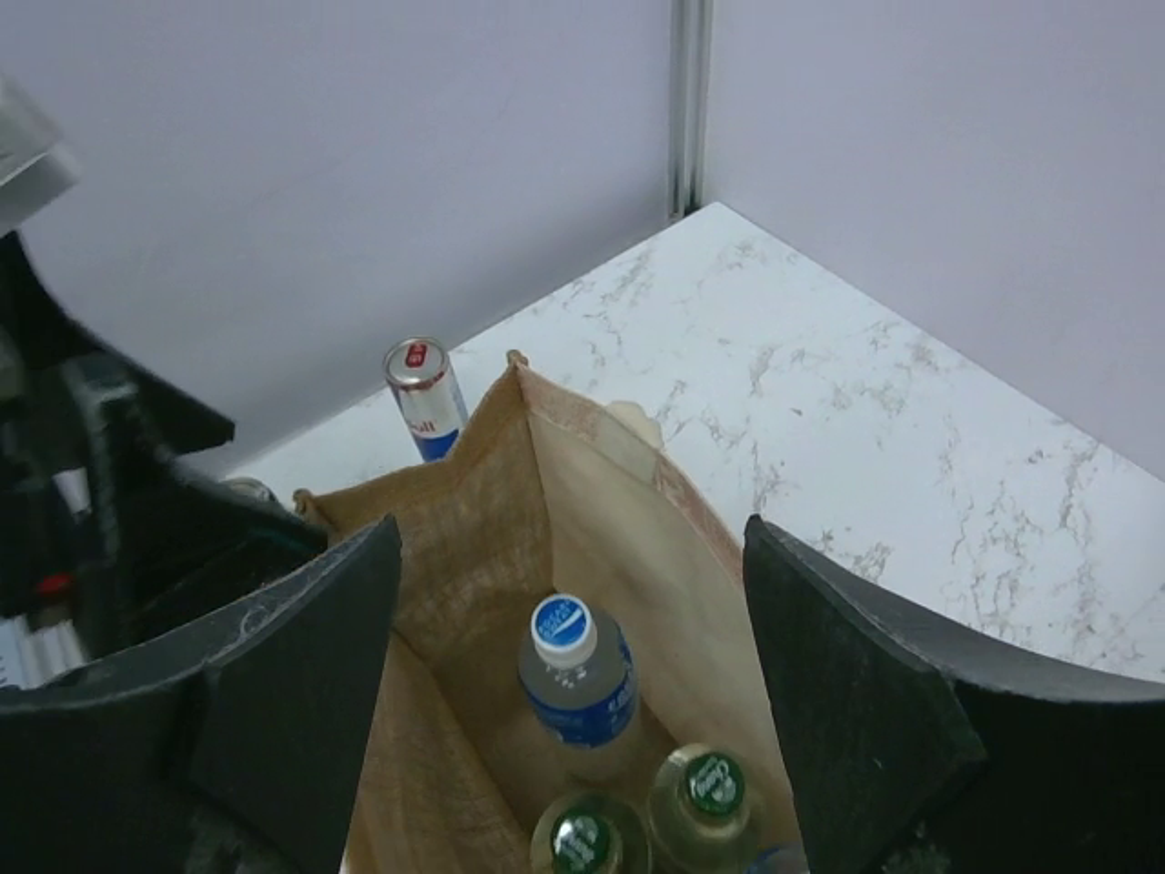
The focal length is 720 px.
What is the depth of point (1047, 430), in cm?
62.5
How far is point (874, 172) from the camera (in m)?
0.656
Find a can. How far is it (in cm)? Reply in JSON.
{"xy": [419, 372], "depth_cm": 55.2}
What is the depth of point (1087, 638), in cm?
51.5
